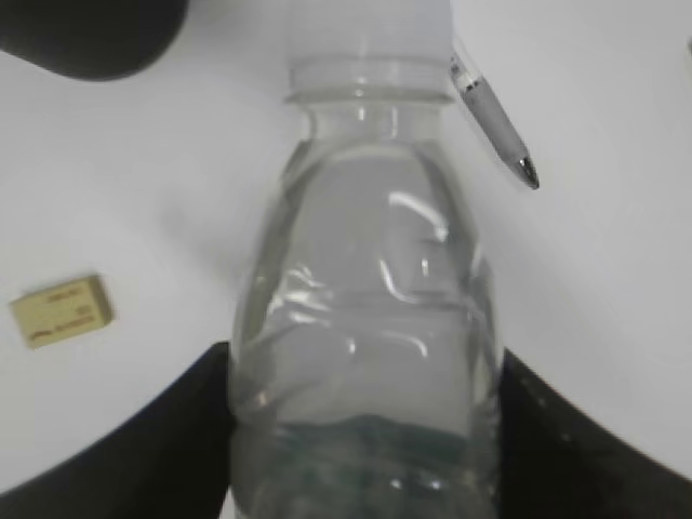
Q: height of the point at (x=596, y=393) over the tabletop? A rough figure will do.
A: Around 0cm.
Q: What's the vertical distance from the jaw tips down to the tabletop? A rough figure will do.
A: Around 12cm.
